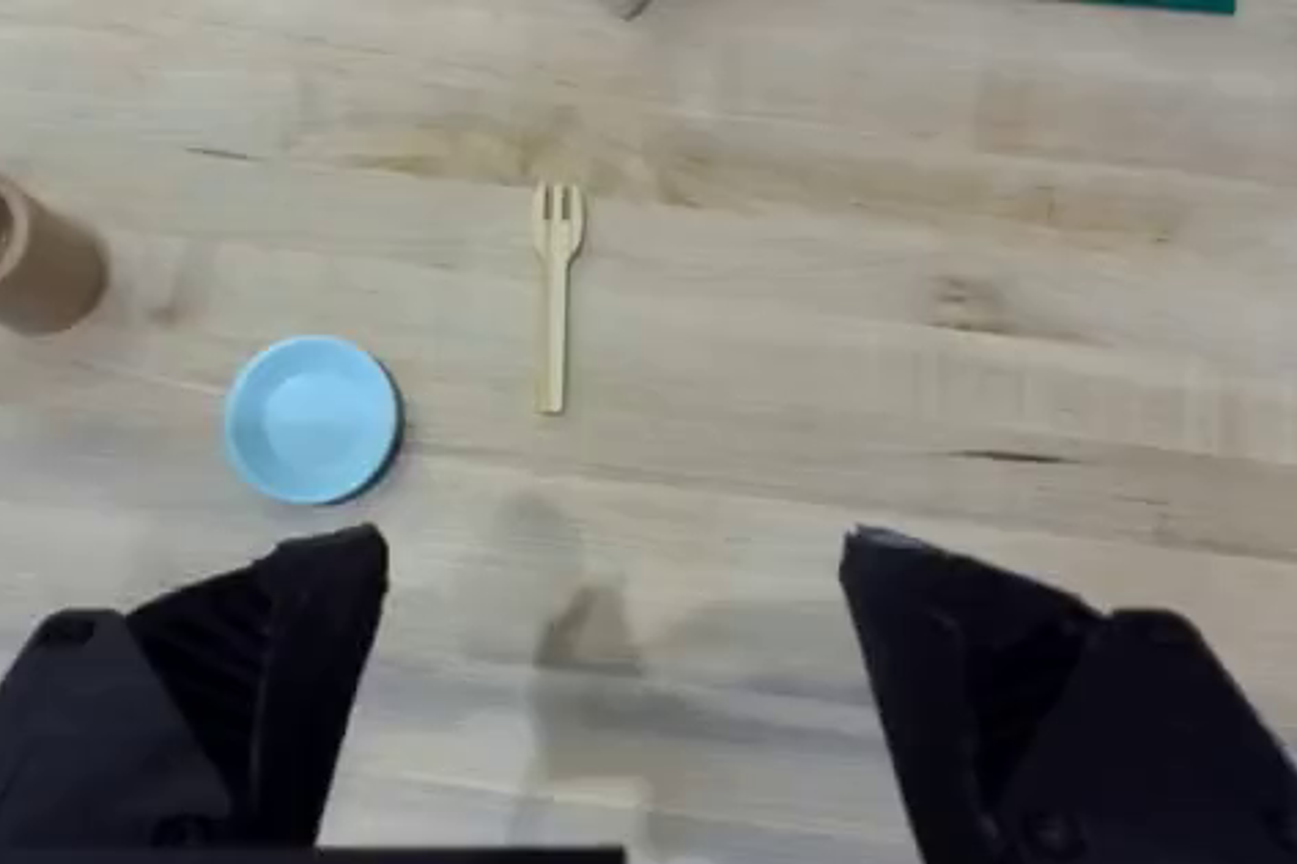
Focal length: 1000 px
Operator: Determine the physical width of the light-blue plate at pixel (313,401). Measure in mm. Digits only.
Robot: 80
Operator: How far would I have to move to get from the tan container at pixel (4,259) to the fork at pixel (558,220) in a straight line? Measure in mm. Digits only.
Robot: 239
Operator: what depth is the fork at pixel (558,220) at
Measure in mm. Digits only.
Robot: 477
